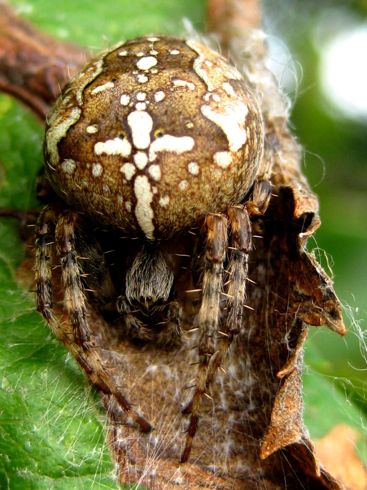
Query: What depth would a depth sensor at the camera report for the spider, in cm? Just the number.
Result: 3.7
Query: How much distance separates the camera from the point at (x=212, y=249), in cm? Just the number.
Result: 3.7
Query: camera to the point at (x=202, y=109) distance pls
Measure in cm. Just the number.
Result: 3.7
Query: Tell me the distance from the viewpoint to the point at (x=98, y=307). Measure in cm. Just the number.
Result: 4.2
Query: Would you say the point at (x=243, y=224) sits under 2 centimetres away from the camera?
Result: No
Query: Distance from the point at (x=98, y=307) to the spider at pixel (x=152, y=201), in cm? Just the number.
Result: 0.9
